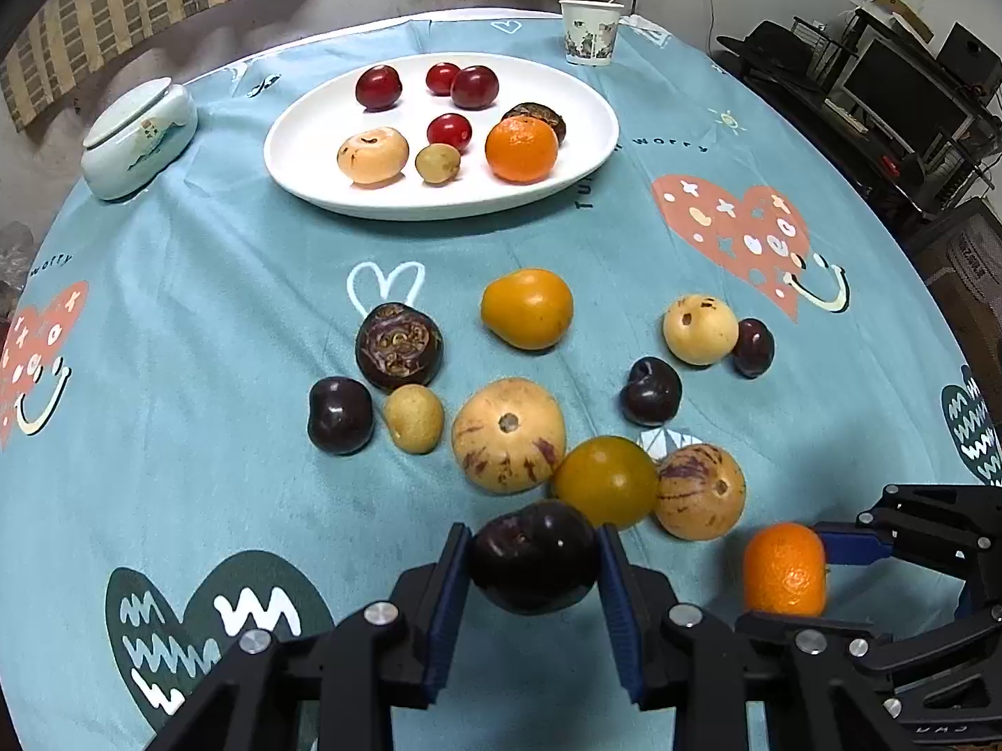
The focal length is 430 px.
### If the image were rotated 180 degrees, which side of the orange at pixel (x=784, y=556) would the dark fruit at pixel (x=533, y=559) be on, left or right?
right

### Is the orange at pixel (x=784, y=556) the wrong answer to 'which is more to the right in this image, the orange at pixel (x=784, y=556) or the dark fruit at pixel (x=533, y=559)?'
no

